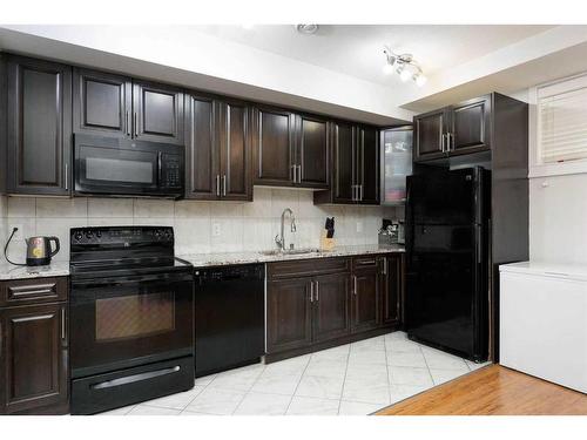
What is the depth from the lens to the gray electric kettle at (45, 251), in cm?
222.1
